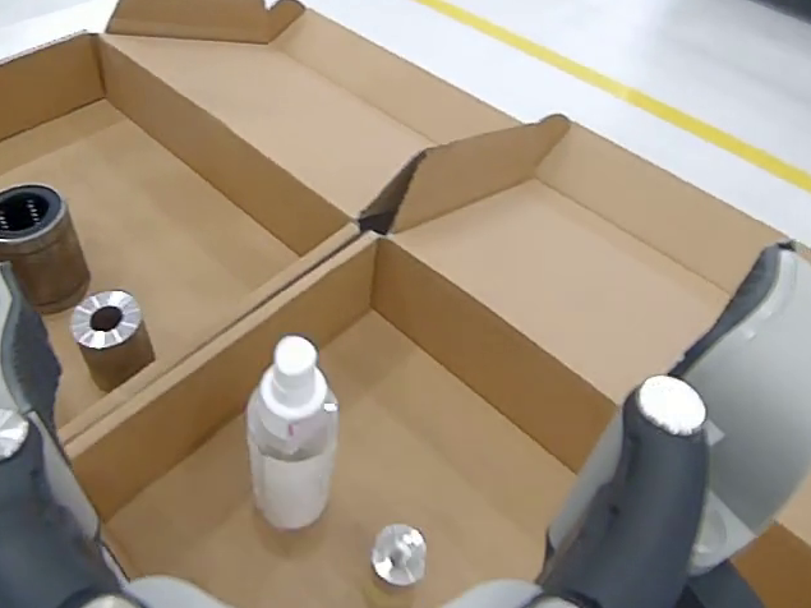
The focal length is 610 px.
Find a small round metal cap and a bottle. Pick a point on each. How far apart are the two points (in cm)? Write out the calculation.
Small round metal cap: at (396, 556), depth ≈ 26.3 cm
Bottle: at (290, 448), depth ≈ 25.1 cm
Difference across the image ≈ 6.9 cm
Depth difference = 26.3 - 25.1 = 1.2 cm
Straight-line distance = sqrt(difference across the image^2 + depth difference^2) = sqrt(6.9^2 + 1.2^2) = 7.0 cm
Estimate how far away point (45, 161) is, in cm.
49.4
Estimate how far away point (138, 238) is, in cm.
44.2
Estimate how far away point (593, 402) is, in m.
0.311
